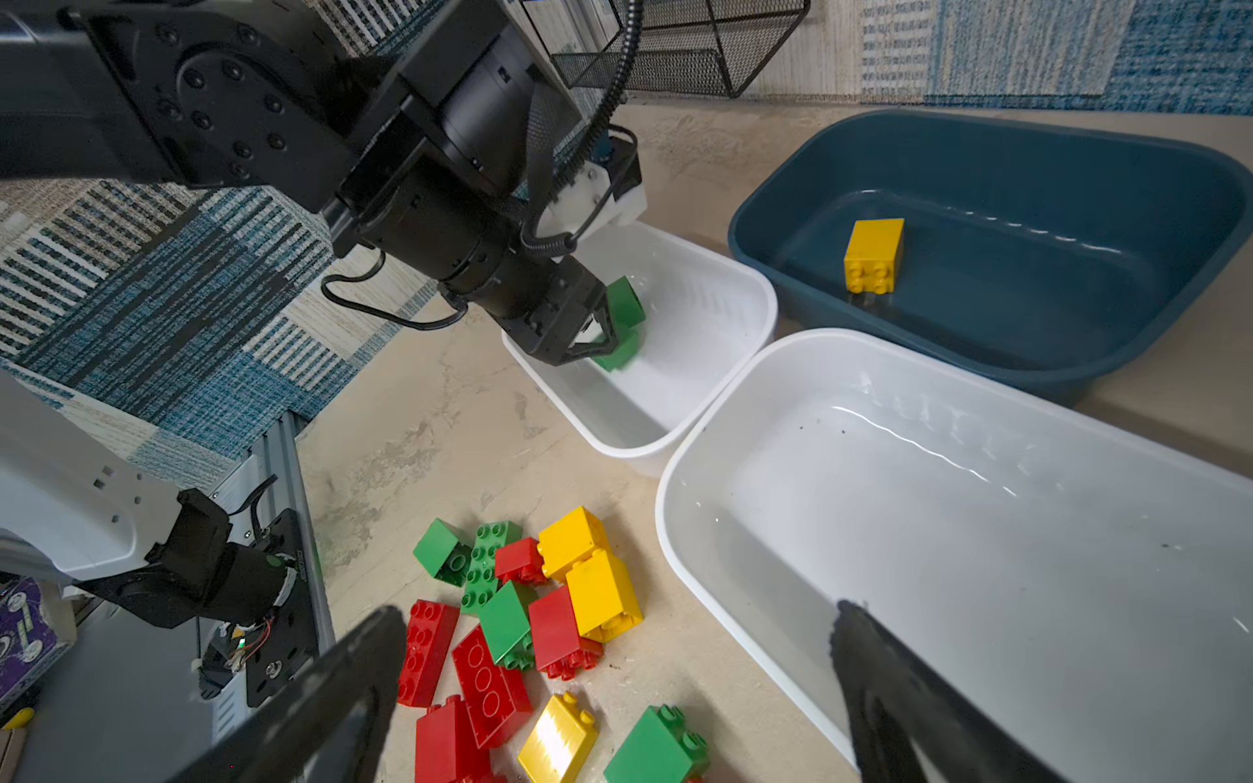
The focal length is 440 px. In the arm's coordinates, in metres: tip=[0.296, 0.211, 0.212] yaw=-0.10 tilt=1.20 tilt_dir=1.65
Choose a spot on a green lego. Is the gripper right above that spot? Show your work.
Green lego: pixel (663, 754)
Going straight down, the gripper lands at: (774, 716)
Offset right in the image ~ -0.053 m
Offset up in the image ~ -0.013 m
Image right, in the arm's axes = (cos(yaw), sin(yaw)) = (cos(-0.10), sin(-0.10)) = (0.995, -0.100)
Image up, in the arm's axes = (-sin(yaw), cos(yaw)) = (0.100, 0.995)
Move = offset right * image right + offset up * image up = -0.053 * (0.995, -0.100) + (-0.013) * (0.100, 0.995) = (-0.054, -0.008) m
Goal = tip + move = (0.296, 0.211) + (-0.054, -0.008) = (0.242, 0.203) m
Distance to move = sqrt((-0.054)**2 + (-0.008)**2) = 0.055 m
Lined up (within 0.02 m)? 0.055 >= 0.02, so no
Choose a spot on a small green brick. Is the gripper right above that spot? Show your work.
Small green brick: pixel (506, 624)
Going straight down, the gripper lands at: (774, 716)
Offset right in the image ~ -0.161 m
Offset up in the image ~ 0.054 m
Image right, in the arm's axes = (cos(yaw), sin(yaw)) = (cos(-0.10), sin(-0.10)) = (0.995, -0.100)
Image up, in the arm's axes = (-sin(yaw), cos(yaw)) = (0.100, 0.995)
Move = offset right * image right + offset up * image up = -0.161 * (0.995, -0.100) + 0.054 * (0.100, 0.995) = (-0.155, 0.070) m
Goal = tip + move = (0.296, 0.211) + (-0.155, 0.070) = (0.141, 0.281) m
Distance to move = sqrt((-0.155)**2 + 0.070**2) = 0.170 m
Lined up (within 0.02 m)? 0.170 >= 0.02, so no
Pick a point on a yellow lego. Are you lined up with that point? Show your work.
Yellow lego: pixel (876, 243)
Going straight down, the gripper lands at: (774, 716)
Offset right in the image ~ 0.140 m
Offset up in the image ~ 0.254 m
Image right, in the arm's axes = (cos(yaw), sin(yaw)) = (cos(-0.10), sin(-0.10)) = (0.995, -0.100)
Image up, in the arm's axes = (-sin(yaw), cos(yaw)) = (0.100, 0.995)
Move = offset right * image right + offset up * image up = 0.140 * (0.995, -0.100) + 0.254 * (0.100, 0.995) = (0.165, 0.239) m
Goal = tip + move = (0.296, 0.211) + (0.165, 0.239) = (0.461, 0.450) m
Distance to move = sqrt(0.165**2 + 0.239**2) = 0.290 m
Lined up (within 0.02 m)? 0.290 >= 0.02, so no
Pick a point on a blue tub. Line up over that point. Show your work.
Blue tub: pixel (1072, 235)
Going straight down, the gripper lands at: (774, 716)
Offset right in the image ~ 0.247 m
Offset up in the image ~ 0.226 m
Image right, in the arm's axes = (cos(yaw), sin(yaw)) = (cos(-0.10), sin(-0.10)) = (0.995, -0.100)
Image up, in the arm's axes = (-sin(yaw), cos(yaw)) = (0.100, 0.995)
Move = offset right * image right + offset up * image up = 0.247 * (0.995, -0.100) + 0.226 * (0.100, 0.995) = (0.268, 0.200) m
Goal = tip + move = (0.296, 0.211) + (0.268, 0.200) = (0.564, 0.411) m
Distance to move = sqrt(0.268**2 + 0.200**2) = 0.334 m
Lined up before the move (within 0.02 m)? 0.334 >= 0.02, so no
